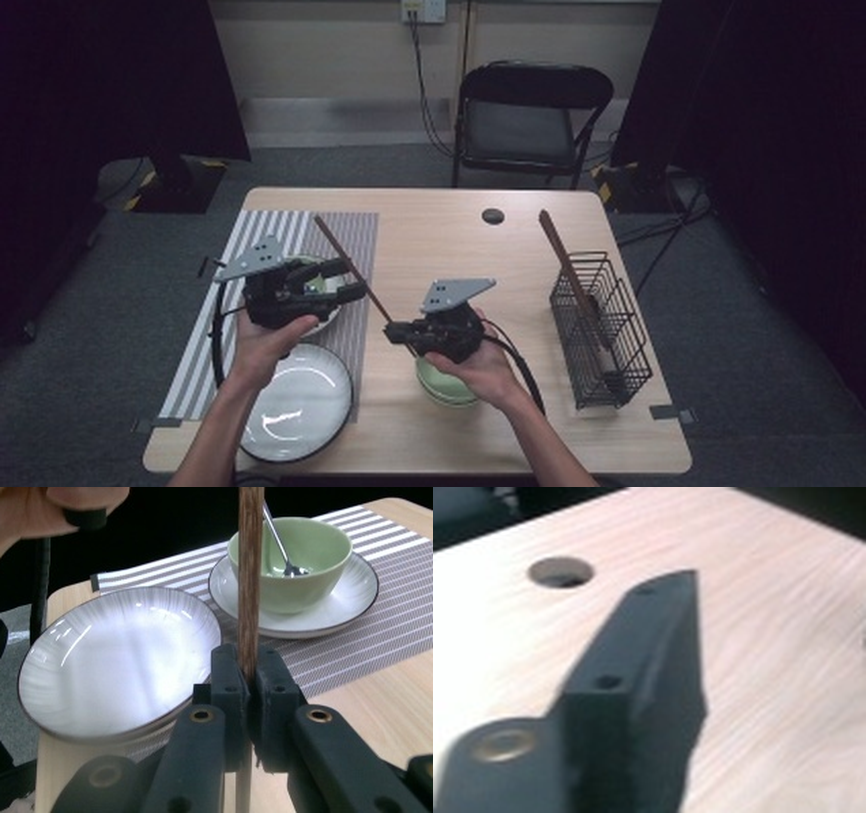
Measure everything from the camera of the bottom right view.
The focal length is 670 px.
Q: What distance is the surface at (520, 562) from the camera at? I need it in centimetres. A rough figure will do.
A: The z-distance from the camera to the surface at (520, 562) is 56 cm.
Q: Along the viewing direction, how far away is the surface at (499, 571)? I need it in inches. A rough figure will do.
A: The z-distance from the camera to the surface at (499, 571) is 21 in.
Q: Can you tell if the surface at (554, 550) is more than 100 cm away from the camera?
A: No
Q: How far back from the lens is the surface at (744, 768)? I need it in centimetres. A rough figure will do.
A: The distance between the lens and the surface at (744, 768) is 39 cm.
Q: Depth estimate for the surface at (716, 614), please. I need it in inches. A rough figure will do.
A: The z-distance from the camera to the surface at (716, 614) is 20 in.
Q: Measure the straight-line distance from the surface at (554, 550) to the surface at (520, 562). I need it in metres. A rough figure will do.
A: The vector from the surface at (554, 550) to the surface at (520, 562) has a length of 0.03 m.
